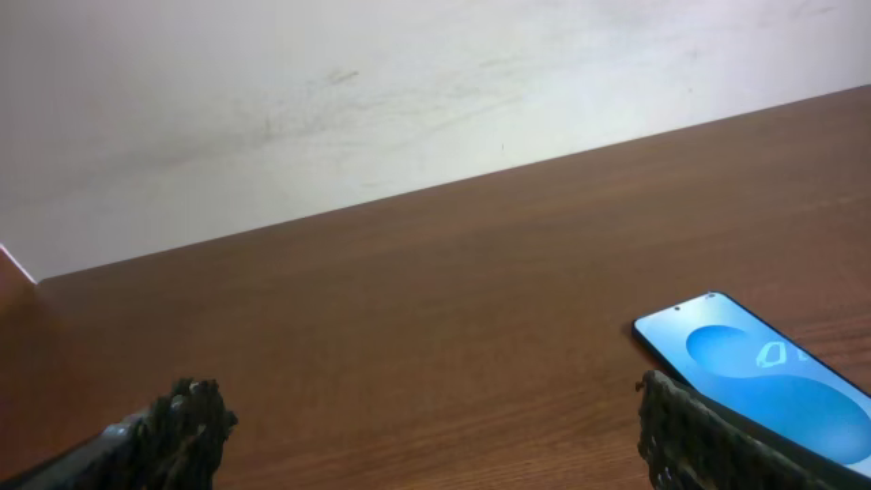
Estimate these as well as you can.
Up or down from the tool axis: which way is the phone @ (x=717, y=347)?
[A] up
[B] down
B
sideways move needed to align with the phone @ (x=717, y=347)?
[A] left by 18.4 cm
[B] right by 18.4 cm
B
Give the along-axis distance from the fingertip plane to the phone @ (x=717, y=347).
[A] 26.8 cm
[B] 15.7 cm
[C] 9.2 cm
B
